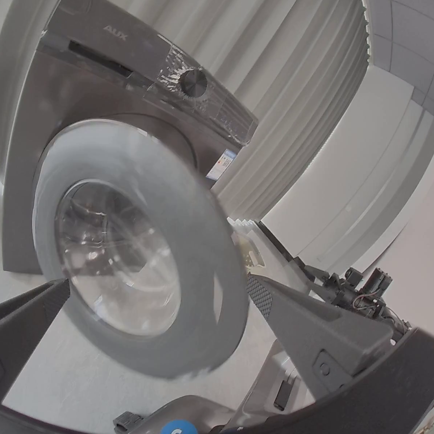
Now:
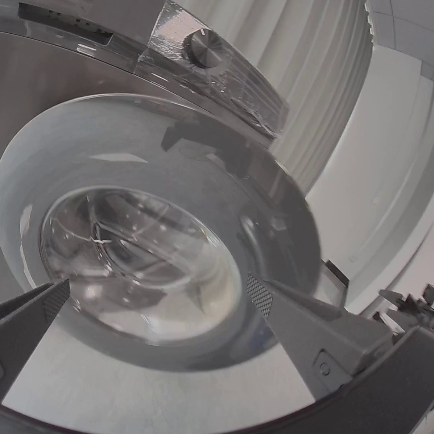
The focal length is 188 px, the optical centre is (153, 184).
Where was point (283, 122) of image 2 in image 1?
[252, 134]
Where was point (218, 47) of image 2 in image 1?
[203, 81]
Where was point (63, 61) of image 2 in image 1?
[96, 85]
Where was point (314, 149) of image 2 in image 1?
[293, 153]
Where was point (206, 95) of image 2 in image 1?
[191, 115]
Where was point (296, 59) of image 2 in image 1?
[284, 72]
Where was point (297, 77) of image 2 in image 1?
[283, 88]
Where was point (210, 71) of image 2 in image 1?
[195, 99]
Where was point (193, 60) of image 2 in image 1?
[185, 91]
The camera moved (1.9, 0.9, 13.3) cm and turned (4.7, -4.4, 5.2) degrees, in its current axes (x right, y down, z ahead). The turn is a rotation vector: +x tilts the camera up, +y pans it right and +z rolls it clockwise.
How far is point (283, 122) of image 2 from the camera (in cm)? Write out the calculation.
Match in image 1: (252, 134)
Lens distortion: too large to triangulate
Depth ≈ 37.8 cm
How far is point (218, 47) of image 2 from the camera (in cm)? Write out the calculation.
Match in image 1: (203, 81)
Lens distortion: too large to triangulate
Depth ≈ 23.4 cm
